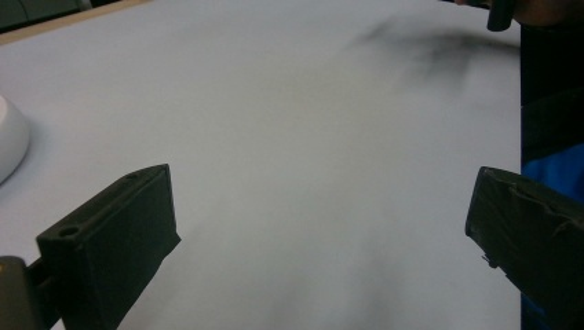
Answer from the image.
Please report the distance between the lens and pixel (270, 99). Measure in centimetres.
26.7 centimetres.
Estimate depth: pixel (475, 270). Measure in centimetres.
15.8 centimetres.
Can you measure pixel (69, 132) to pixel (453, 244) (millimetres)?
273 millimetres.
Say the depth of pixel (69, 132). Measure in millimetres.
222 millimetres.
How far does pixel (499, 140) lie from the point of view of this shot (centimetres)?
23.8 centimetres.
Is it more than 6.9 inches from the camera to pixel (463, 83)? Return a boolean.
True
